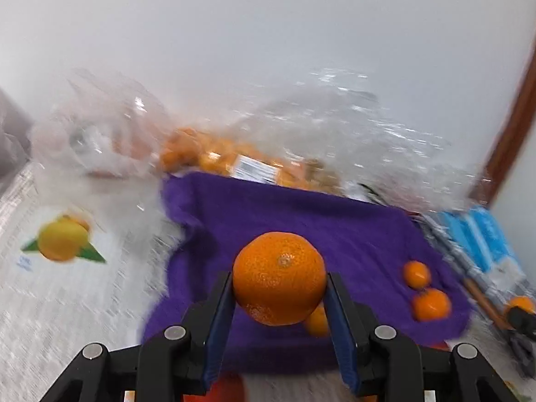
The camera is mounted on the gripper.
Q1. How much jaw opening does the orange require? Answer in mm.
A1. 38

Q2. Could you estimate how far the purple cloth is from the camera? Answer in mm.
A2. 367

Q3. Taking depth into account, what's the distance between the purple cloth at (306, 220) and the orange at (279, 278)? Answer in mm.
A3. 265

